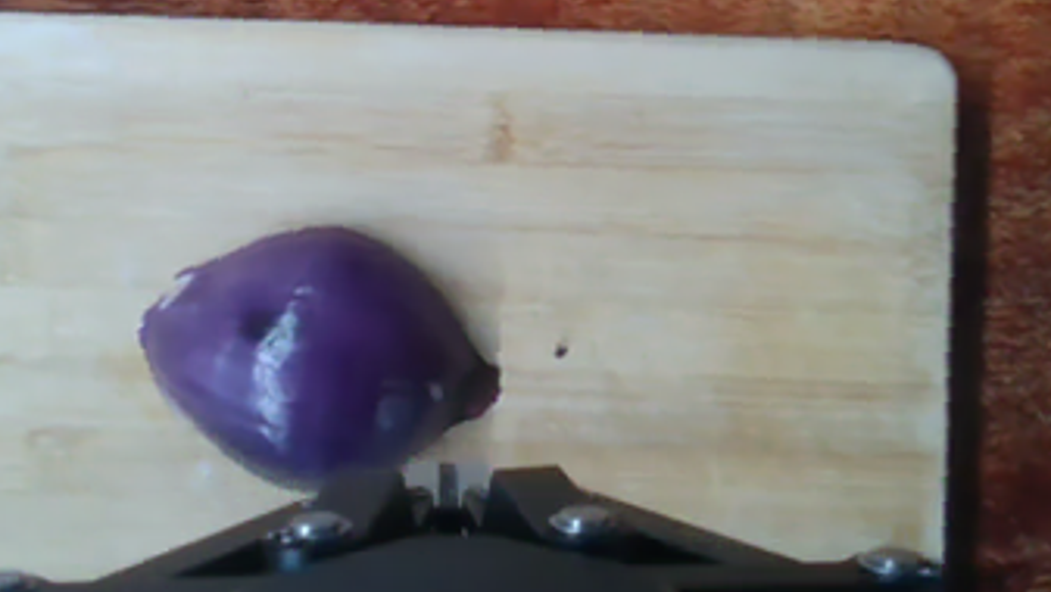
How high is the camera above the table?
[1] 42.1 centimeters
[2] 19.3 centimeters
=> 1
